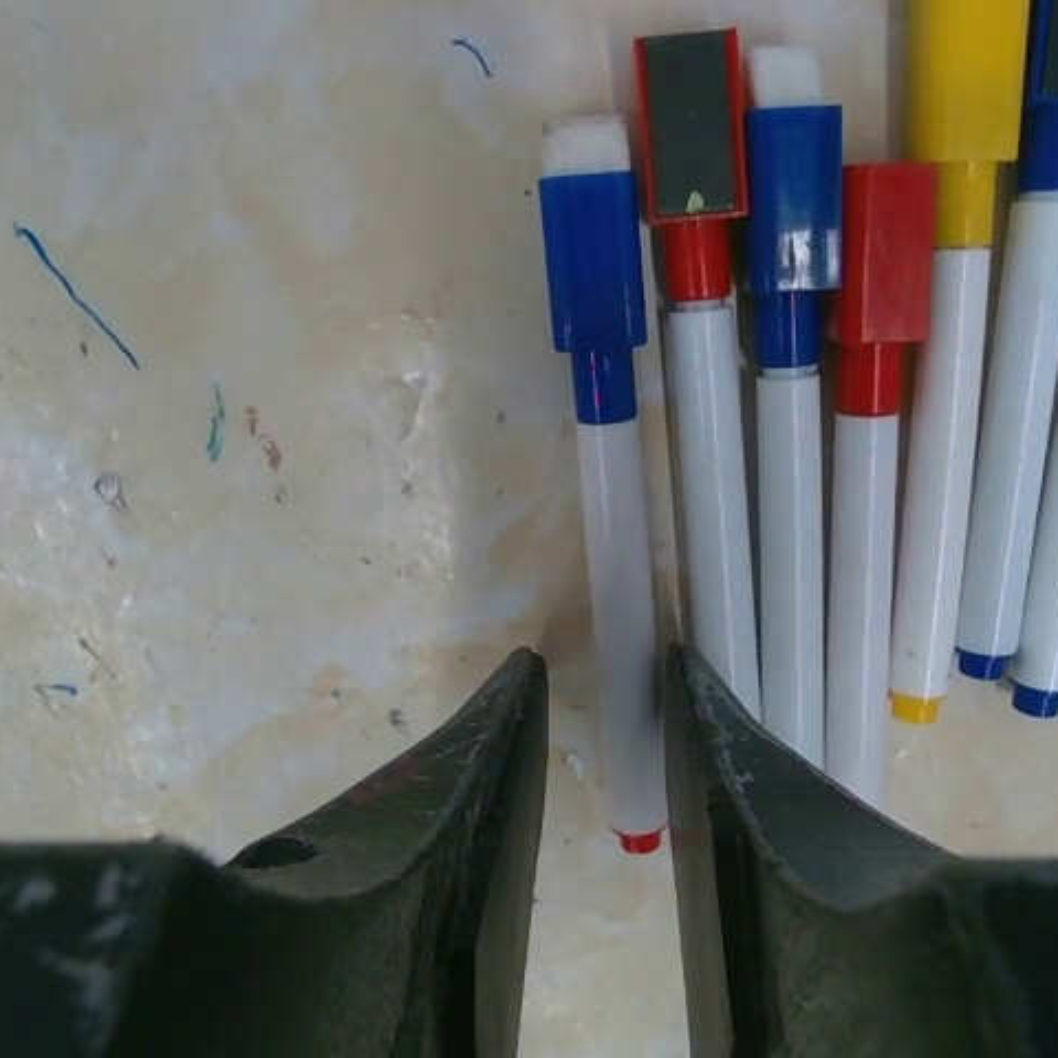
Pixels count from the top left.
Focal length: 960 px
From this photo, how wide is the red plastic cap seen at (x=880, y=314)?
approx. 0.012 m
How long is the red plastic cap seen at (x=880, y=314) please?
approx. 0.023 m
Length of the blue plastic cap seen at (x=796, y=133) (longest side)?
approx. 0.023 m
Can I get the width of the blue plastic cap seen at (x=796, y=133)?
approx. 0.012 m
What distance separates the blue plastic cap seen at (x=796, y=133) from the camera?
approx. 0.122 m
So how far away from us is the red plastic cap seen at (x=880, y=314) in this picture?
approx. 0.129 m
